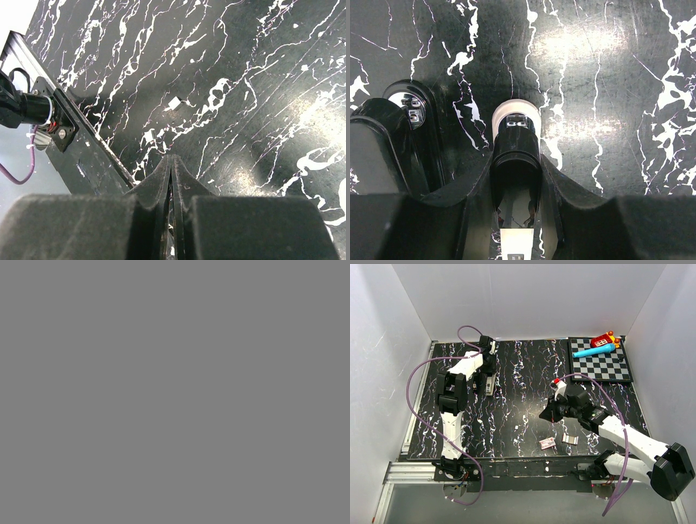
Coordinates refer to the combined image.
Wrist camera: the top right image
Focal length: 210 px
Is the stapler at <516, 143> nearer the camera than the spot at <606, 108> is?
(A) Yes
(B) No
Answer: (A)
What's the z-distance of the spot at <689, 139> from the camera?
(A) 0.115 metres
(B) 0.181 metres
Answer: (B)
Between the spot at <437, 21> and the stapler at <516, 143>, what's the distance?
(A) 0.902 metres
(B) 0.433 metres
(C) 0.100 metres
(D) 0.208 metres
Answer: (C)
Compare the depth of the spot at <560, 133> and the spot at <464, 58>. Which is farther?
(A) the spot at <464, 58>
(B) the spot at <560, 133>
Answer: (B)
Give the depth of the spot at <490, 84> relative to the camera.
(A) 0.159 metres
(B) 0.295 metres
(C) 0.549 metres
(D) 1.021 metres
Answer: (A)
